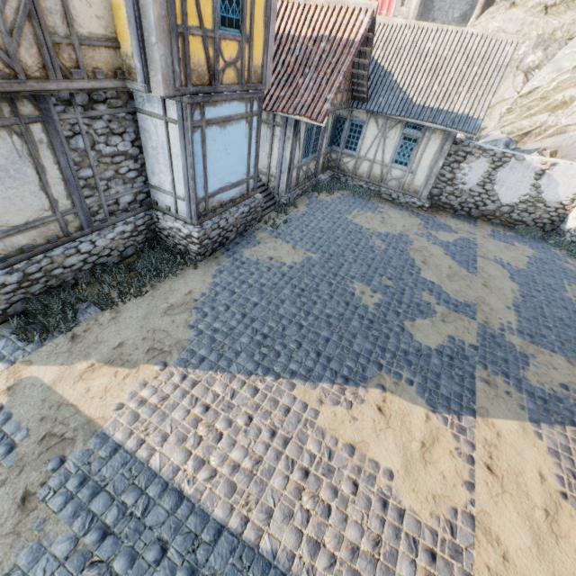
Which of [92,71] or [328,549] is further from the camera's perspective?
[92,71]

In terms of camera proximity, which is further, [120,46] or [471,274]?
[471,274]

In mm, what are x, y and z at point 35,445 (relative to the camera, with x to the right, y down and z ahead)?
(-3842, 2404, 4383)

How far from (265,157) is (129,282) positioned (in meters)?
7.00

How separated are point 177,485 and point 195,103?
7147 mm

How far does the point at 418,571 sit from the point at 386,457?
141cm

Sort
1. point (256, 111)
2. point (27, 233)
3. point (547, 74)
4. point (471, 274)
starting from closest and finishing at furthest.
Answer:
point (27, 233) < point (256, 111) < point (471, 274) < point (547, 74)

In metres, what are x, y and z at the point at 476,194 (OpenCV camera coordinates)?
(8.61, -4.25, 13.15)

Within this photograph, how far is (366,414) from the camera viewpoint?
18.1 feet

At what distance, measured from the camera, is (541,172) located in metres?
12.1

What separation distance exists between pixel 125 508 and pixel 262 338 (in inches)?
141

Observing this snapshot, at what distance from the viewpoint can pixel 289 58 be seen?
9664mm

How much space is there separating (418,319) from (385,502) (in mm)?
4616

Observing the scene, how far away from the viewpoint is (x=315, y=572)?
3760 mm

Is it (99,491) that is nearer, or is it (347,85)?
(99,491)

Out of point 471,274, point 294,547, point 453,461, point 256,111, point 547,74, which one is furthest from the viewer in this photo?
point 547,74

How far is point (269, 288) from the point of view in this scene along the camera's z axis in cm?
787

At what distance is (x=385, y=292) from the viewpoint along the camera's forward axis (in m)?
8.47

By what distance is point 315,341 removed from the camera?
21.9 ft

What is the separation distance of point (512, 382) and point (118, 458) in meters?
8.04

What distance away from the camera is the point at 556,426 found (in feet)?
19.3

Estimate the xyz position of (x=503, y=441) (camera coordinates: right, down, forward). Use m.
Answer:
(4.10, 2.92, 5.48)

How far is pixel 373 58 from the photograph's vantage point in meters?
12.4
